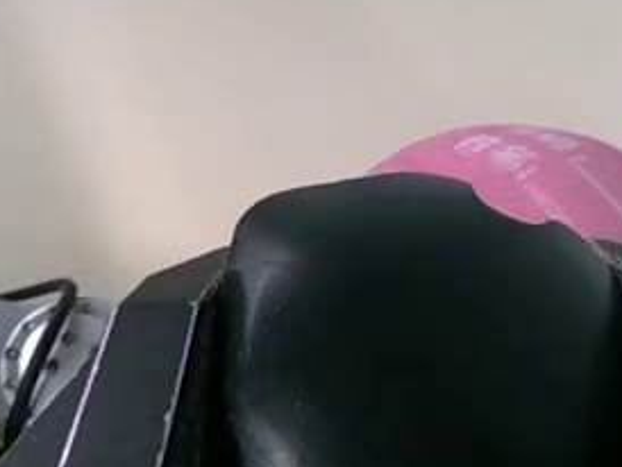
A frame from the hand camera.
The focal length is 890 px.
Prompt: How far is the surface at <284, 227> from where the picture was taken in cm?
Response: 8.1

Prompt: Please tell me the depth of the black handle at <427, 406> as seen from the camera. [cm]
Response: 6.8

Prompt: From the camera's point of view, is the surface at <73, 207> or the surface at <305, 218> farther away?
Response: surface at <73, 207>

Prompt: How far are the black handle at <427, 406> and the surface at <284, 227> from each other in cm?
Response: 2.2

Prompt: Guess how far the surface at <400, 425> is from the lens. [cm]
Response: 6.7

